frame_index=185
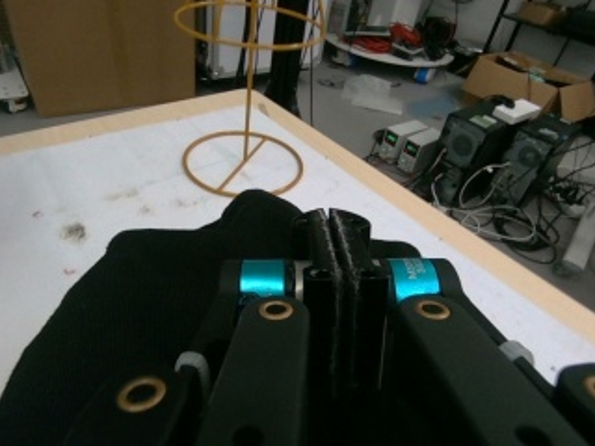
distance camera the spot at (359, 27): 283 cm
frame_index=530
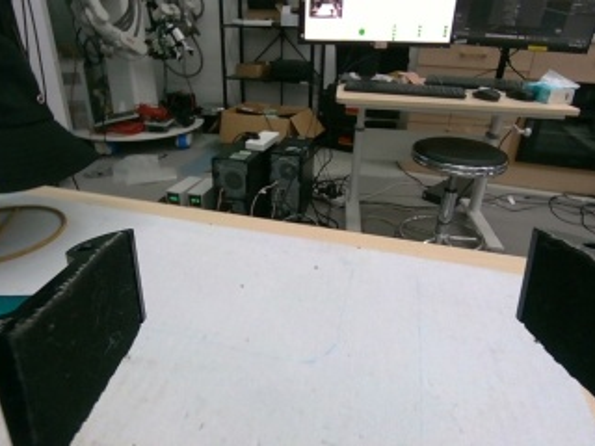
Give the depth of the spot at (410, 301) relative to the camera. 41 cm
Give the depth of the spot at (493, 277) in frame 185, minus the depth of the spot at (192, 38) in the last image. -271 cm
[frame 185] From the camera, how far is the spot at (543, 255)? 152 cm
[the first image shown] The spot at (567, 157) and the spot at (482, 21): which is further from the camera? the spot at (482, 21)
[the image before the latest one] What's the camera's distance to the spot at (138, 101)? 190 cm
